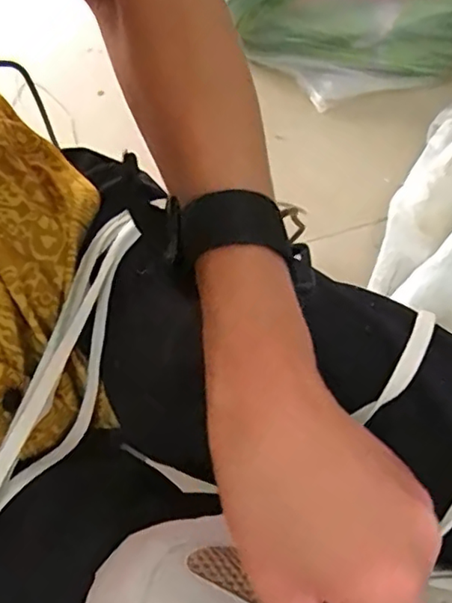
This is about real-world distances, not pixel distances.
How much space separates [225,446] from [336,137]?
0.76 m

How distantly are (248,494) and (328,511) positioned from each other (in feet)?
0.09

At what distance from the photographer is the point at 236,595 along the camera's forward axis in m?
0.25

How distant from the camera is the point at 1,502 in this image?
28.8 cm

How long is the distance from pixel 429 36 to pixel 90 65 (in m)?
0.55

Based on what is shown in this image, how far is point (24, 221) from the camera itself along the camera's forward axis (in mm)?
319

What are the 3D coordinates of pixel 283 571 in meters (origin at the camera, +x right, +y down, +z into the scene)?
(0.018, 0.084, 0.189)

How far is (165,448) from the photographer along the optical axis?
0.36 m

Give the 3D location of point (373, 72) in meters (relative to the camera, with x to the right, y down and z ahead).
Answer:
(0.223, -0.348, 0.872)

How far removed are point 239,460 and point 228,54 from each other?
0.542 feet

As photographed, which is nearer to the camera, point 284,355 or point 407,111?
point 284,355

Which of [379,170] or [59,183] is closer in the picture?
[59,183]

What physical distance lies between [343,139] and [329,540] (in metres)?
0.78

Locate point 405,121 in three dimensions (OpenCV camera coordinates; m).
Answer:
(0.267, -0.269, 0.863)

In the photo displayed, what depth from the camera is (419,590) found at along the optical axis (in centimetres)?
17.9

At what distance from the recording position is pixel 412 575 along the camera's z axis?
0.18 m

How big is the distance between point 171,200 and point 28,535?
18.1 centimetres

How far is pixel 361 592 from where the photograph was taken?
6.99 inches

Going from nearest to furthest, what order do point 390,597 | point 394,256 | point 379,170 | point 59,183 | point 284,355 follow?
point 390,597
point 284,355
point 59,183
point 394,256
point 379,170

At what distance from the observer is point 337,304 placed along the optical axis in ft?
1.02

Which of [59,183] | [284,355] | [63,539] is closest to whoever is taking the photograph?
[284,355]

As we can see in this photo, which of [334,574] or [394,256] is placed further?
[394,256]

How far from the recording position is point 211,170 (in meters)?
0.22
